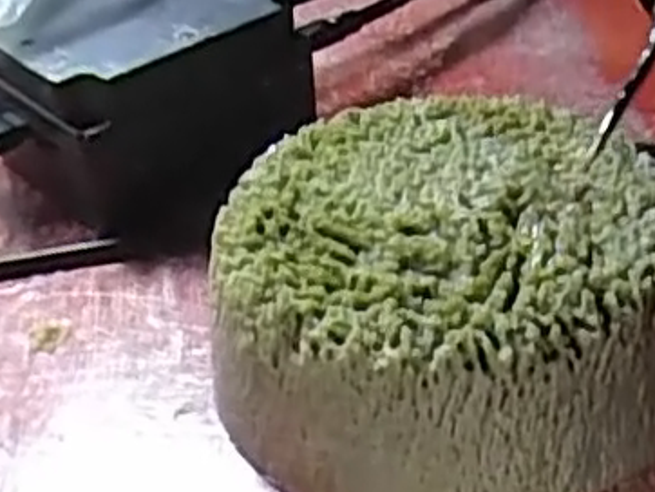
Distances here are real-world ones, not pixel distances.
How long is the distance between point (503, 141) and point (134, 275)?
4.28 inches

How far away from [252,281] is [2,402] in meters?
0.08

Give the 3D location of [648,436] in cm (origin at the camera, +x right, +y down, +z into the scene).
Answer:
(6.6, 3.9, 22.8)

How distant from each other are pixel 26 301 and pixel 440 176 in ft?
0.40

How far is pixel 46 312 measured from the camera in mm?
300

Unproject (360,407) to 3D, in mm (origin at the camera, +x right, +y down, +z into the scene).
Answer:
(6, 31, 215)

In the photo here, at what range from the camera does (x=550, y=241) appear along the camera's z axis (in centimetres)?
22.6

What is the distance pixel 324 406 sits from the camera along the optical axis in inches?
8.65

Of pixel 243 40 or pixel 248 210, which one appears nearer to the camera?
pixel 248 210

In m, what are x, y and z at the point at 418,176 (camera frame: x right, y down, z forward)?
(0.020, -0.015, 0.248)

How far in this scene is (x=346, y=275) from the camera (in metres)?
0.22

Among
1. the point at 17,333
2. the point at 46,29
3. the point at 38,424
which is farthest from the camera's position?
the point at 46,29

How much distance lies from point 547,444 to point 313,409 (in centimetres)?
4.6

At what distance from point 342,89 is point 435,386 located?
0.632 feet

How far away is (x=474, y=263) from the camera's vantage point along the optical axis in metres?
0.22

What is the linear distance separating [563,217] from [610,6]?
217 millimetres

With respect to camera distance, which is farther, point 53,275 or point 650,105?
point 650,105

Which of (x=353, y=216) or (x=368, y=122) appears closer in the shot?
(x=353, y=216)

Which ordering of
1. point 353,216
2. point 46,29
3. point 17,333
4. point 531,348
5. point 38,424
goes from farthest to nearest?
point 46,29
point 17,333
point 38,424
point 353,216
point 531,348

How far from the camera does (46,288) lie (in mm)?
308

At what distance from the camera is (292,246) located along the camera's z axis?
236 mm

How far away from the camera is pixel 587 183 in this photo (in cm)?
24.4

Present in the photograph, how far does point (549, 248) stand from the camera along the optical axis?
22.4cm
